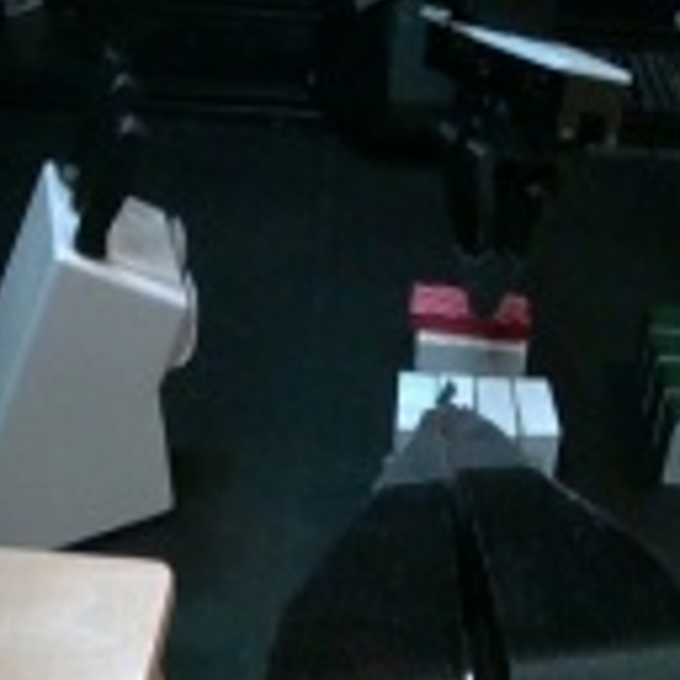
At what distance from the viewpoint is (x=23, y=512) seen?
41.8 centimetres

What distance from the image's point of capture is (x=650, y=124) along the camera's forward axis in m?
0.719

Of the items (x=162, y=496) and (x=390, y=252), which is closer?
(x=162, y=496)

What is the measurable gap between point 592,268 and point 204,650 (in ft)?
1.152

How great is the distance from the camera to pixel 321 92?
732 millimetres

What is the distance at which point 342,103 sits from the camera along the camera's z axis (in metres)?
0.718

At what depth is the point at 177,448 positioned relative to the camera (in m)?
0.501

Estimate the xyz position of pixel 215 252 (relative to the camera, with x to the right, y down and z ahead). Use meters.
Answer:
(-0.089, -0.048, 0.618)

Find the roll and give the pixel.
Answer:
(496, 395)

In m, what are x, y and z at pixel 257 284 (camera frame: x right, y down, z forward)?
(-0.056, -0.029, 0.595)

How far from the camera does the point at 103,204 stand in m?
0.371

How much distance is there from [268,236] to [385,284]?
9.7 centimetres

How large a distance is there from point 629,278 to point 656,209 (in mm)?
82

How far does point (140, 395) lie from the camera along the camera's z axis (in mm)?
414

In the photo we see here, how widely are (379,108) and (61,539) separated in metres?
0.384

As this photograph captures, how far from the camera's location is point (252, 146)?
70.6 centimetres

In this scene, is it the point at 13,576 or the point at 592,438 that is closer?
the point at 13,576

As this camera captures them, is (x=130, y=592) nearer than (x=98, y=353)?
Yes
